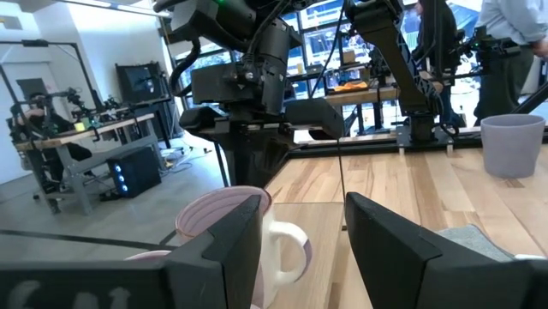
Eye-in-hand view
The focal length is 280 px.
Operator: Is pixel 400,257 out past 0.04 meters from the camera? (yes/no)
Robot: Yes
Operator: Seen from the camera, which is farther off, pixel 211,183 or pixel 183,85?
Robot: pixel 211,183
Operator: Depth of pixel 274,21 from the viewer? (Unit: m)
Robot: 0.279
